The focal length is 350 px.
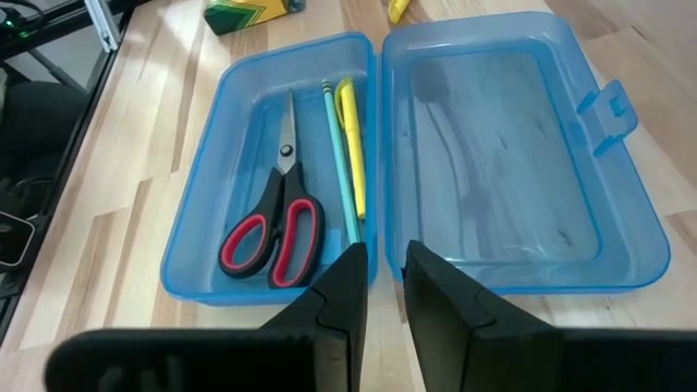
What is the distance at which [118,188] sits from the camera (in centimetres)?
33.3

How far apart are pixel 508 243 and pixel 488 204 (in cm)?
2.8

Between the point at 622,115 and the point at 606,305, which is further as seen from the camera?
the point at 622,115

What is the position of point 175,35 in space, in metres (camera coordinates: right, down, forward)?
(-0.227, -0.215, 0.461)

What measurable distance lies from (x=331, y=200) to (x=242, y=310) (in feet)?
0.313

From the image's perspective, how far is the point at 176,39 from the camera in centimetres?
45.3

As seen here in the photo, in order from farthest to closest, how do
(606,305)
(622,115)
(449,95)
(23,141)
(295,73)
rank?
1. (23,141)
2. (295,73)
3. (449,95)
4. (622,115)
5. (606,305)

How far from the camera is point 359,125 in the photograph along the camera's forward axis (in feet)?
0.921

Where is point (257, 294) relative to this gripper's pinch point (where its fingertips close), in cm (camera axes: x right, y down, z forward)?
(-6.1, 3.4, 8.6)

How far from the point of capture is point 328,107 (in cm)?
29.2

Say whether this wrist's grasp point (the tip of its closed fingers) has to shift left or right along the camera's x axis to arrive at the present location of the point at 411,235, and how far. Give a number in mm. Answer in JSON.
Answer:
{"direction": "right", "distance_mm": 29}

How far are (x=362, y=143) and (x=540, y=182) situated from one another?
12.5cm

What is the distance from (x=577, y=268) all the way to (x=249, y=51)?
36.7cm

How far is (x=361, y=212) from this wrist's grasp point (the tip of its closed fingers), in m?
0.127

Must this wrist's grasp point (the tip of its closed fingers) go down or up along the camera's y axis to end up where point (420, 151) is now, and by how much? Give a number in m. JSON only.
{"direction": "up", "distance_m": 0.052}

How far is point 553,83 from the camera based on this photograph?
0.826 feet

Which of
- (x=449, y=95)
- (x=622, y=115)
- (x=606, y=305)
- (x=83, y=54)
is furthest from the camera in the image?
(x=83, y=54)

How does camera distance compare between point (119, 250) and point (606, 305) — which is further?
point (119, 250)

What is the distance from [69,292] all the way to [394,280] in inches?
10.46

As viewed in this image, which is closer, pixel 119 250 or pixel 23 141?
pixel 119 250

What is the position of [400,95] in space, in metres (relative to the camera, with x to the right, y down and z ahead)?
(0.041, -0.082, 0.281)

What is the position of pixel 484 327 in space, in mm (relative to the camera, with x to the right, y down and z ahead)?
(23, 21, 59)

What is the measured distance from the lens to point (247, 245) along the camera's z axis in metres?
0.247

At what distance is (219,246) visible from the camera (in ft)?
0.859

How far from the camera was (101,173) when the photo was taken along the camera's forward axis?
0.352 metres

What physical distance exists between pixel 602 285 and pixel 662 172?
85 millimetres

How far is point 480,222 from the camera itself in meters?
0.216
